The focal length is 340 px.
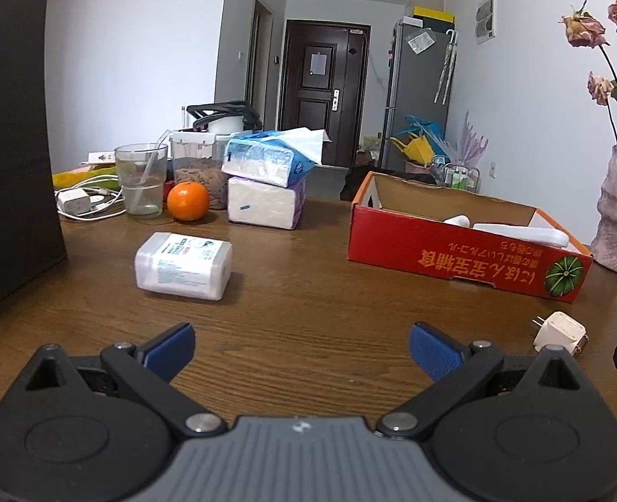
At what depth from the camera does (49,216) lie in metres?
0.303

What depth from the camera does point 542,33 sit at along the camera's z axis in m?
1.049

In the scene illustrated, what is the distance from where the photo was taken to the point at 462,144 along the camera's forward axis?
230.5 cm

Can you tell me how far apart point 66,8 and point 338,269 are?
4049 mm

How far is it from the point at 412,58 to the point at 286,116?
2384 mm

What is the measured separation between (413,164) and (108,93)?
2.860 metres

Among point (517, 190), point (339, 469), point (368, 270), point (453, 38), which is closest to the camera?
point (339, 469)

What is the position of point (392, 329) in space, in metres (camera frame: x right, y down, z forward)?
(0.076, 0.072, 0.295)

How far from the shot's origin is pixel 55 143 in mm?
2781

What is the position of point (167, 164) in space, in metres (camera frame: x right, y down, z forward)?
(-0.244, -0.149, 0.536)

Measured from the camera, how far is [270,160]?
0.448 meters

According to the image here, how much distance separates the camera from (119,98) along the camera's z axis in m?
2.528

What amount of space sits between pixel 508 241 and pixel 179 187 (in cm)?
45.0

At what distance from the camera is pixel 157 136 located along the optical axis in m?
2.651

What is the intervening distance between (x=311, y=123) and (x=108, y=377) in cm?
487.3

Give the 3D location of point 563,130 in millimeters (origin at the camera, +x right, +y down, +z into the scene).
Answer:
(1038, -477, 1005)

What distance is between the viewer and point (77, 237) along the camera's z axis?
15.62 inches

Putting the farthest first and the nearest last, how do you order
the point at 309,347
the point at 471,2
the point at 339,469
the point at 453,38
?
the point at 453,38
the point at 471,2
the point at 309,347
the point at 339,469

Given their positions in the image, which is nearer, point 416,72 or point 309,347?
point 309,347

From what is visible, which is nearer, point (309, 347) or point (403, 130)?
point (309, 347)

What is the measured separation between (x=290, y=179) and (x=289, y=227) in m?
0.070

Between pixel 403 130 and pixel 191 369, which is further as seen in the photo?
pixel 403 130

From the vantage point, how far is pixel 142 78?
2442 mm
